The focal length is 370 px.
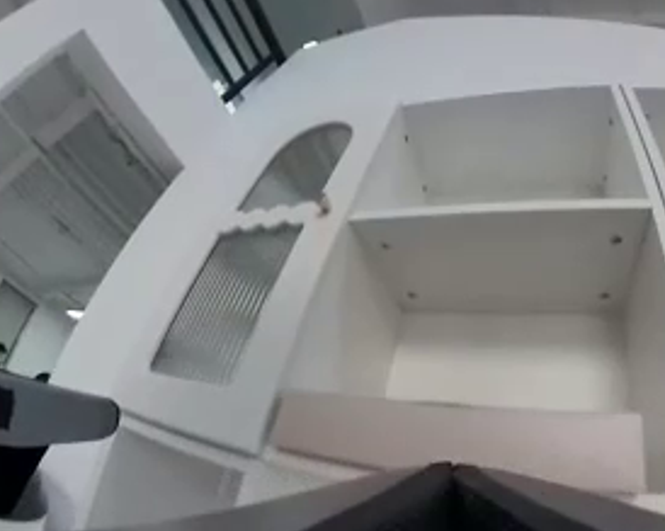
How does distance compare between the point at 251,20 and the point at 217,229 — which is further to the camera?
the point at 251,20

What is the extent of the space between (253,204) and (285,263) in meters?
0.191

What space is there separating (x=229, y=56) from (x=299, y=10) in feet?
7.580

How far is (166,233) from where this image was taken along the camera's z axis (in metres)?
1.404

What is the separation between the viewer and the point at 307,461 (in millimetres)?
322

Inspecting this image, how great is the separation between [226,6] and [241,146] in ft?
5.315

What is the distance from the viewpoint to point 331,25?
4.142 meters

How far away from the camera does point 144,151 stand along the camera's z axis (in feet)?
6.991

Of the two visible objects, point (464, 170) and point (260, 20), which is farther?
point (260, 20)

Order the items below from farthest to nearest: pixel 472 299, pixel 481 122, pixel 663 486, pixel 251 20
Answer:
pixel 251 20 → pixel 481 122 → pixel 472 299 → pixel 663 486

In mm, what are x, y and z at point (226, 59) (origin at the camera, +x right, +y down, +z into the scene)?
(-798, -1418, 2511)

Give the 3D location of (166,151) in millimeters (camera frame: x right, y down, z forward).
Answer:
(-908, -602, 1999)

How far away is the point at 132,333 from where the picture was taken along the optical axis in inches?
42.26

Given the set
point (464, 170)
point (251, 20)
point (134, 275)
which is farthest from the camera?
point (251, 20)

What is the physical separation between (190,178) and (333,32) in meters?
3.524

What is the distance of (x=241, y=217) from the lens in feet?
2.081

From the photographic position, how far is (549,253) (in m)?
0.419

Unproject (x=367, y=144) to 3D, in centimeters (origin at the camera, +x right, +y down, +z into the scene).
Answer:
(5.2, -20.3, 60.7)

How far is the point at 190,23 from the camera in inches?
91.49

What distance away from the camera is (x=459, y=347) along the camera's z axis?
0.567 meters

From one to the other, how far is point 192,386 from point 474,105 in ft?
2.079

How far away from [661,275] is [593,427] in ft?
0.671

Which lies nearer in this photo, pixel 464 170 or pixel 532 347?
pixel 532 347
